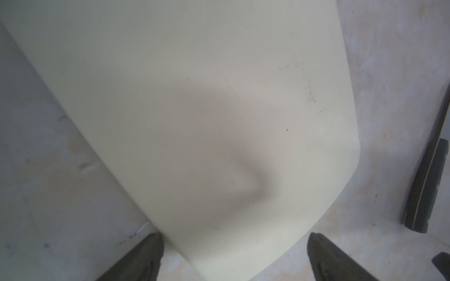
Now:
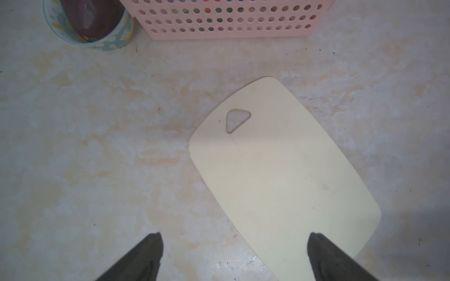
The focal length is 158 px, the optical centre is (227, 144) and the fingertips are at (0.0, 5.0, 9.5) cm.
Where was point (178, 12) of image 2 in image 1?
out of view
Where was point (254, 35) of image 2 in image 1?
out of view
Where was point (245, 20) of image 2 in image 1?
out of view
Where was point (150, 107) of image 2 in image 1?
out of view
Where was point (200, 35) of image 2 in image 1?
out of view
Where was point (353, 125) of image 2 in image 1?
[362, 14]
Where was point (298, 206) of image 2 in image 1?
[268, 121]
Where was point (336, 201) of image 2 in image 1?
[320, 126]
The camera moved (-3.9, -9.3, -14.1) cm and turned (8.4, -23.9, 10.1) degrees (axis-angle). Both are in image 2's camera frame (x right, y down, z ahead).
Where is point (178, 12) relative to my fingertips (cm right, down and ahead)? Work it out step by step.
Same point in image 1: out of view, so can't triangulate
Depth by eye ≈ 21.2 cm
Right of the camera ≈ -6.7 cm
Down from the camera ≈ -16.7 cm
From the fingertips = (right, down, depth) - fingertips = (-6.7, -16.7, 21.2) - (0.0, 5.0, 9.5) = (-6.7, -21.7, 11.7) cm
Is that point where the fingertips would close? no
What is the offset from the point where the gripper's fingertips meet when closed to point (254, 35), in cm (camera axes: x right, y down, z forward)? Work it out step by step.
Same point in image 1: out of view, so can't triangulate
Depth by eye ≈ 24.9 cm
Right of the camera ≈ 4.2 cm
Down from the camera ≈ -16.1 cm
From the fingertips = (right, down, depth) - fingertips = (4.2, -16.1, 24.9) - (0.0, 5.0, 9.5) = (4.2, -21.1, 15.4) cm
Is that point where the fingertips would close? no
